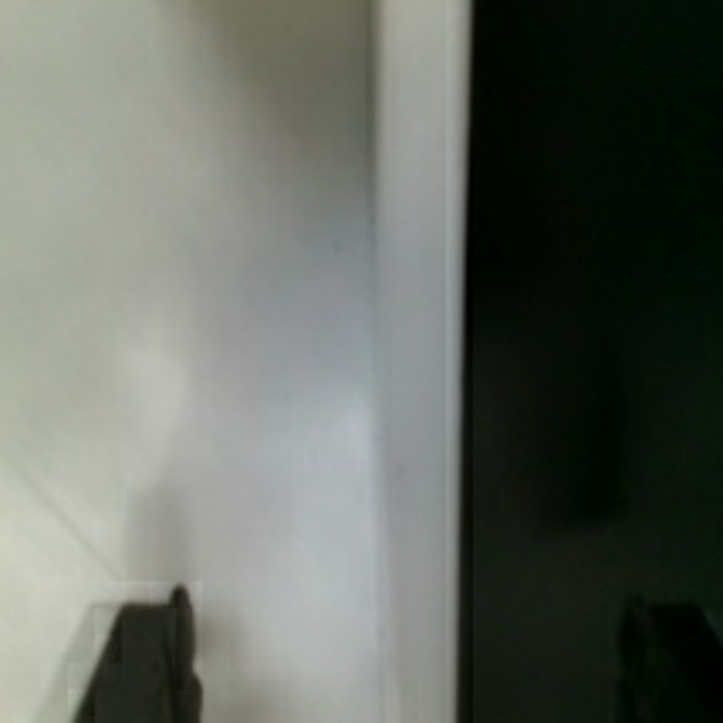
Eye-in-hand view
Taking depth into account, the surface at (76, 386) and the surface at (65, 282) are 9 mm apart.
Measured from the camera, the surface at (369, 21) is 73 mm away.
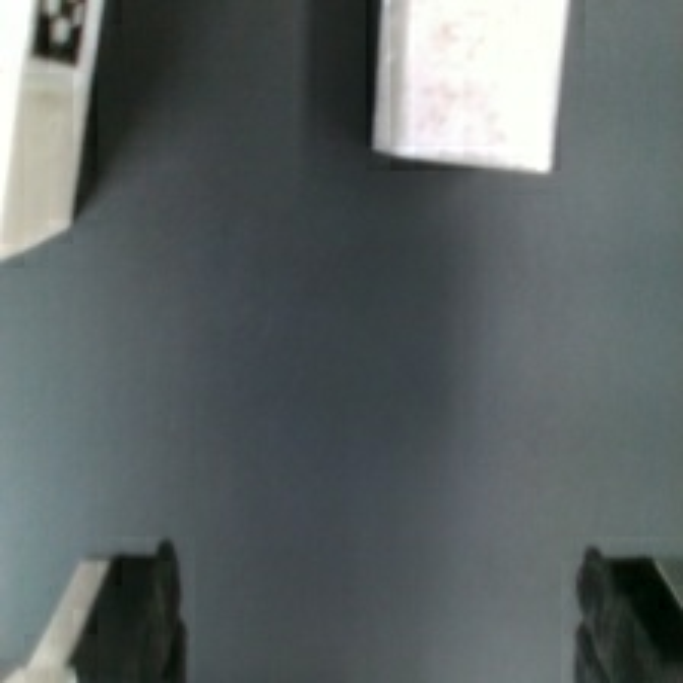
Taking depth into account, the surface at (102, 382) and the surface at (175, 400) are 18 mm apart.
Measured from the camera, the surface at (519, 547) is 141 mm away.
